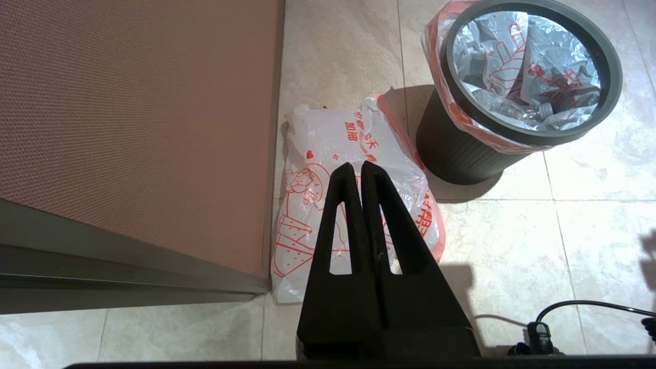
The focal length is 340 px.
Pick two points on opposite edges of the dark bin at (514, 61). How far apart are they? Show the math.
Real span ≈ 25.6 cm
Edges: (449, 32), (613, 107)
Span in pixels = √((613 − 449)² + (107 − 32)²) = 180 px
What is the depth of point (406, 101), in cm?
81.7
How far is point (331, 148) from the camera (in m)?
0.622
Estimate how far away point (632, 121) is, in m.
0.775
